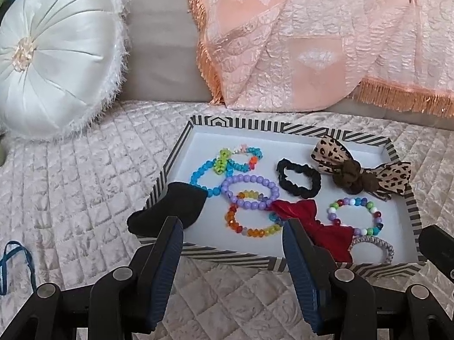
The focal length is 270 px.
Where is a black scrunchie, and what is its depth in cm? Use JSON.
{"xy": [300, 192], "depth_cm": 33.4}
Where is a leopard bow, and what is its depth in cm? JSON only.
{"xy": [384, 180], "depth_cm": 32.7}
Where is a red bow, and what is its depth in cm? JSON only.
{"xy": [334, 238], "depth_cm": 27.0}
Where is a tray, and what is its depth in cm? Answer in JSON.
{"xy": [212, 139], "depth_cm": 42.9}
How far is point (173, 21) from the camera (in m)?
0.476
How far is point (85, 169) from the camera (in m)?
0.390
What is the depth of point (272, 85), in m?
0.488
